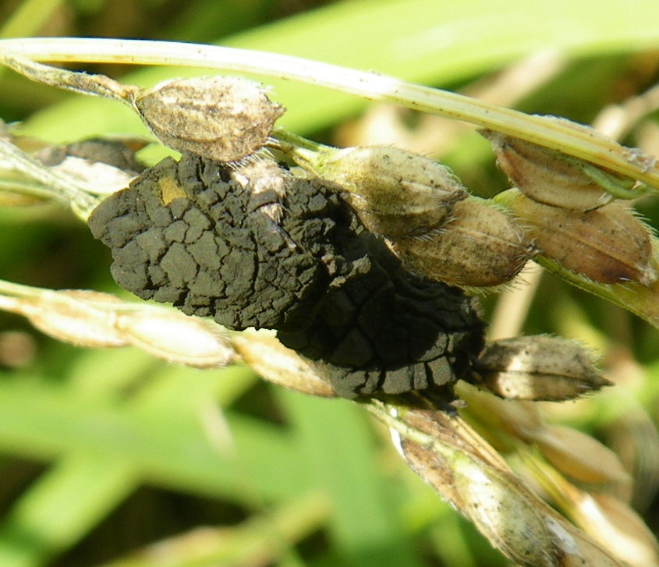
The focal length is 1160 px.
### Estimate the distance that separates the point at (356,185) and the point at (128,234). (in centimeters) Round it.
about 1cm

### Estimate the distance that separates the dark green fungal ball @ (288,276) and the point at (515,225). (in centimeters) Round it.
about 1cm

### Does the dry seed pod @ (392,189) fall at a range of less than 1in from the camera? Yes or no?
no

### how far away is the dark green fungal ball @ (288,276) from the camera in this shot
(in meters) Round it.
about 0.05m

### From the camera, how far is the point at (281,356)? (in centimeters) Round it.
about 7cm

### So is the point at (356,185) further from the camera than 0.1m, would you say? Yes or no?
no

